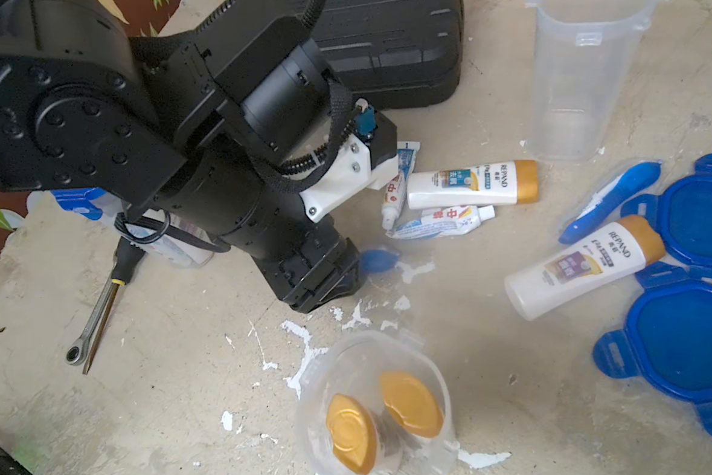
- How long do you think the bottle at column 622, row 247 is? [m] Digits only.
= 0.123
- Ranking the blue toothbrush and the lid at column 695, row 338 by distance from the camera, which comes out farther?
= blue toothbrush
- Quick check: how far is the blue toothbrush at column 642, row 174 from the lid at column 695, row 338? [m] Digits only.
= 0.135
